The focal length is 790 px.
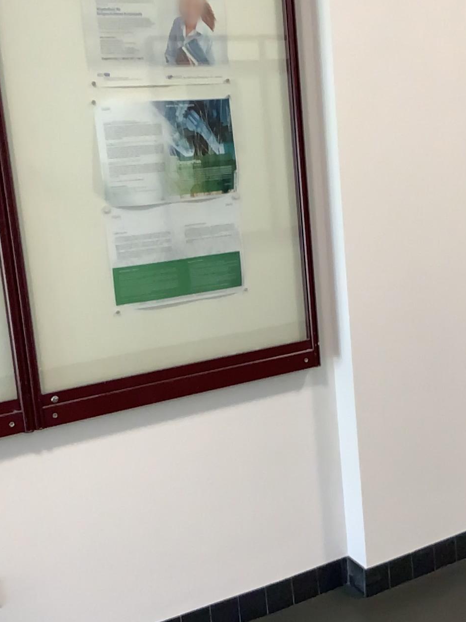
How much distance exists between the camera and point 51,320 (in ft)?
7.22

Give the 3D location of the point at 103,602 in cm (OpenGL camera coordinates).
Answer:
(-38, -86, -240)

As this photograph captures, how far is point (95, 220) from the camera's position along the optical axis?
7.24 ft

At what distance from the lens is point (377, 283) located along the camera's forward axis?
8.36 ft

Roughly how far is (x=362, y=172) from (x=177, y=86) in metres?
0.64

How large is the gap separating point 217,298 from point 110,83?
0.70 meters

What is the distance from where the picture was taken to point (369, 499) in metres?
2.64

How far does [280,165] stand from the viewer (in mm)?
2441

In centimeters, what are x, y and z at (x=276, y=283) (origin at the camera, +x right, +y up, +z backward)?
(14, 9, -250)

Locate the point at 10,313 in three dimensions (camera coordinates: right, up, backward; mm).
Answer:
(-593, -6, -2132)

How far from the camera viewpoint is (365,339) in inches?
100

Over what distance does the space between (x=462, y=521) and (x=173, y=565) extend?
1.08 metres

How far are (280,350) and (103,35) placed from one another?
1.08 metres

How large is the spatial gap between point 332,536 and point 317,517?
10cm

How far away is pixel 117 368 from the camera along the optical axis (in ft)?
7.58

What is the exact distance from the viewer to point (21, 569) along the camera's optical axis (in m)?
2.27

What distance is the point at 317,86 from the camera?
7.94ft

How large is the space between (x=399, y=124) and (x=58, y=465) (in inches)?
58.1
